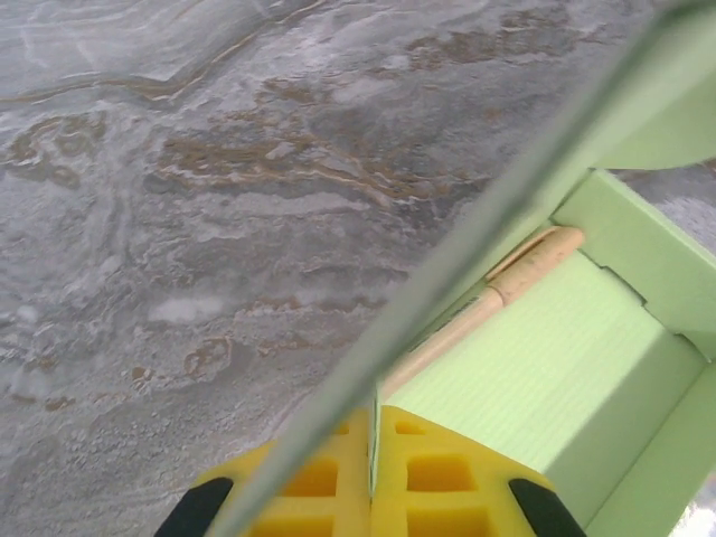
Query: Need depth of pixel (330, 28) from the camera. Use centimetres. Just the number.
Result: 27.5
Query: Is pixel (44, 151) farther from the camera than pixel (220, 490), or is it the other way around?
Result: pixel (44, 151)
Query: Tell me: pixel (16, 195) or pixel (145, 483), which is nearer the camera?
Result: pixel (145, 483)
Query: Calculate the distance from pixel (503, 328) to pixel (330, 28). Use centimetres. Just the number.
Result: 21.1
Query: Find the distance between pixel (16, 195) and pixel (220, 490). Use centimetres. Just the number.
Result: 23.3
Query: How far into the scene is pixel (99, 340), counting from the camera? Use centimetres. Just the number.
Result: 19.5
